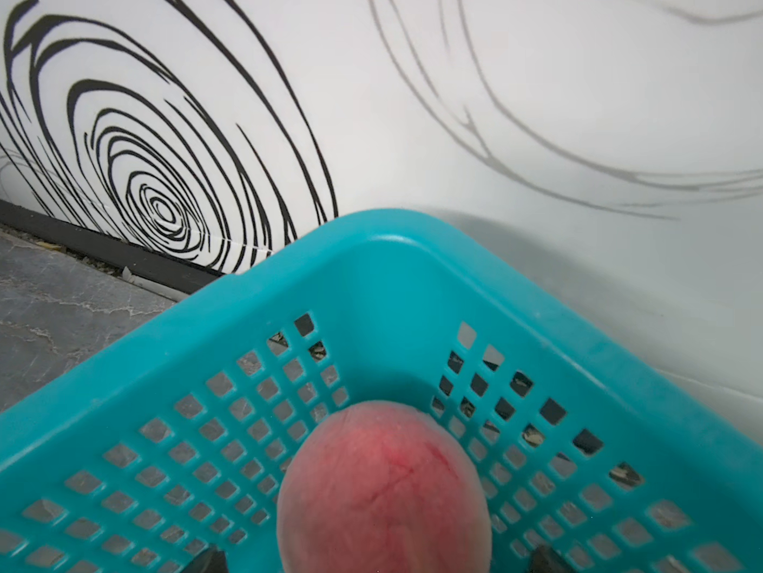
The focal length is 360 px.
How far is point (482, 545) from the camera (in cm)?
11.1
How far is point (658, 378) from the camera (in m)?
0.086
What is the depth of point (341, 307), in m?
0.132
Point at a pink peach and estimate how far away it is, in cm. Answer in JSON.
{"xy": [382, 519], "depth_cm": 10.1}
